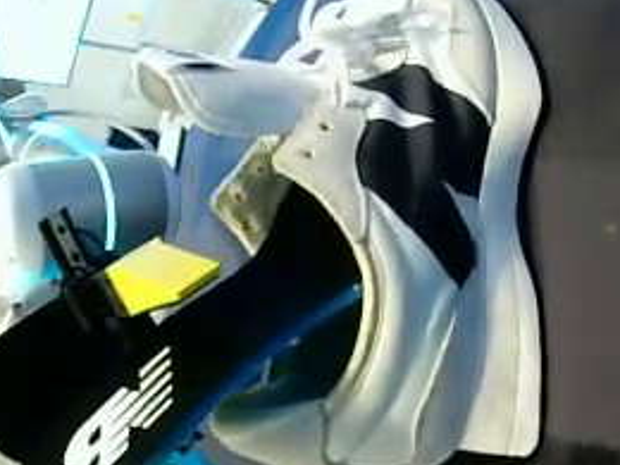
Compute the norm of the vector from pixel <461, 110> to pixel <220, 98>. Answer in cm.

The 3D distance between pixel <461, 110> and pixel <220, 98> comes to 9.8 centimetres.

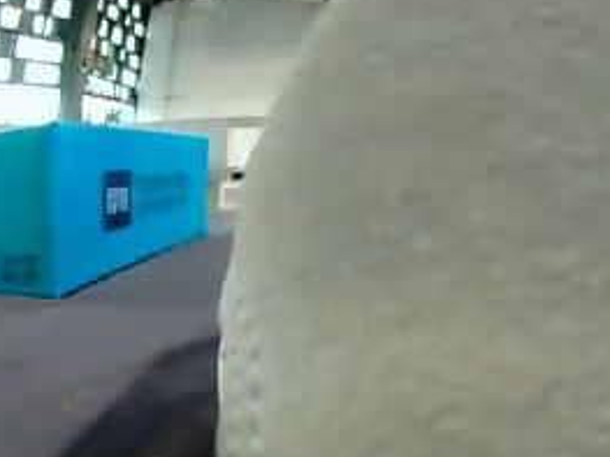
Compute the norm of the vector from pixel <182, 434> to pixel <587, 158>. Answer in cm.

The 3D distance between pixel <182, 434> and pixel <587, 158> comes to 18.6 centimetres.

